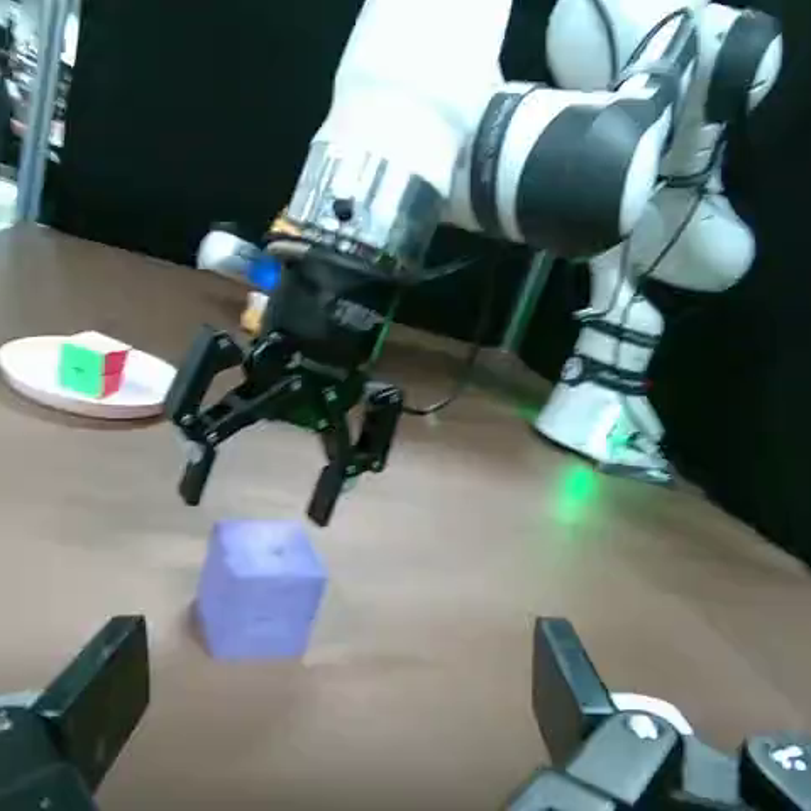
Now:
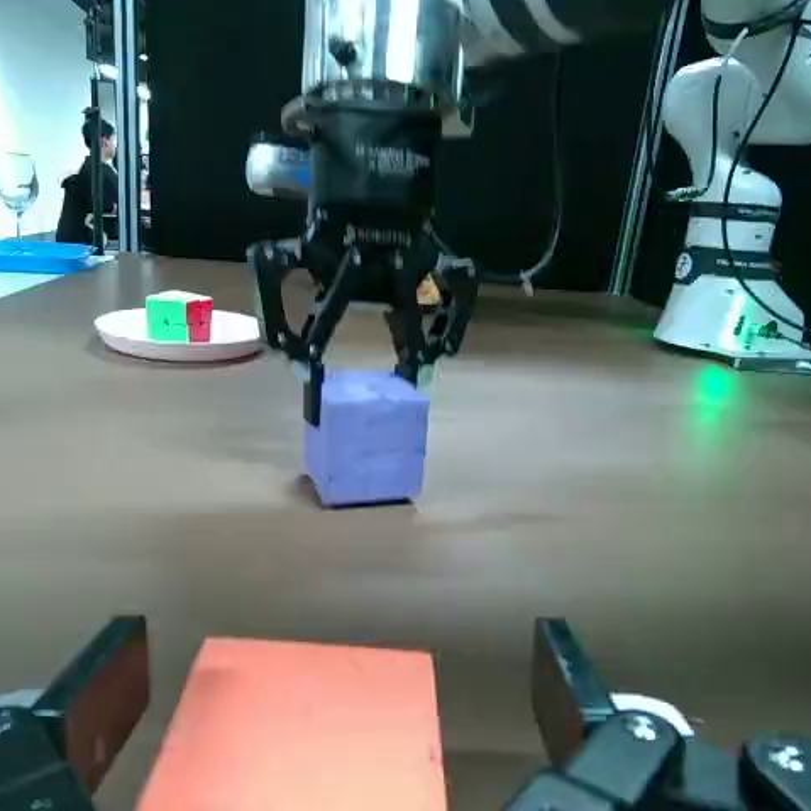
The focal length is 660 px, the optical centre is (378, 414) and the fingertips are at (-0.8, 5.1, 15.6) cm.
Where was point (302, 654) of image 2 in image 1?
out of view
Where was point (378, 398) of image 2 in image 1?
[278, 571]
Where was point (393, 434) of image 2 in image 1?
[287, 603]
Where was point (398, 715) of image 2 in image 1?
out of view
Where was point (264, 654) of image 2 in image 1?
out of view
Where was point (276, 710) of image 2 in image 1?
out of view
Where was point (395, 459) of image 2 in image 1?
[285, 625]
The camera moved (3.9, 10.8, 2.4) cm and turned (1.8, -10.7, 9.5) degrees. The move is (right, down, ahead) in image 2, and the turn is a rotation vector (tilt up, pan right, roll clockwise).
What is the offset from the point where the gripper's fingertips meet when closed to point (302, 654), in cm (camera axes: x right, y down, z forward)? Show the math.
In image 1: out of view, so can't triangulate
Depth ≈ 16.9 cm
Right of the camera = (x - centre x) · depth / focal length = (302 - 378) · 16.9 / 660 = -1.9 cm
Down from the camera = (y - centre y) · depth / focal length = (654 - 414) · 16.9 / 660 = 6.1 cm
Offset = (right, down, depth) - fingertips = (-1.9, 6.1, 16.9) - (-0.8, 5.1, 15.6) = (-1.1, 1.0, 1.3) cm
Between the fingers? maybe
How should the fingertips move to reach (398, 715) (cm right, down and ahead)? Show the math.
In image 1: out of view, so can't triangulate
Depth ≈ 15.1 cm
Right of the camera = (x - centre x) · depth / focal length = (398 - 378) · 15.1 / 660 = 0.5 cm
Down from the camera = (y - centre y) · depth / focal length = (715 - 414) · 15.1 / 660 = 6.9 cm
Offset = (right, down, depth) - fingertips = (0.5, 6.9, 15.1) - (-0.8, 5.1, 15.6) = (1.3, 1.8, -0.5) cm
Between the fingers? no
